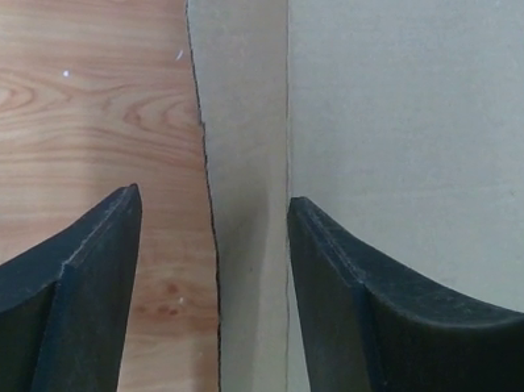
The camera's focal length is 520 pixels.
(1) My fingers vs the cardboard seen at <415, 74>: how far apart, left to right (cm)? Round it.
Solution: 7 right
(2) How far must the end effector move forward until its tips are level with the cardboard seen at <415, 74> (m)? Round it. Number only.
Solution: 0.05
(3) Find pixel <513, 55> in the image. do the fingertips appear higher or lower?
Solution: lower
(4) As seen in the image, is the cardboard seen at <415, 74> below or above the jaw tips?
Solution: above
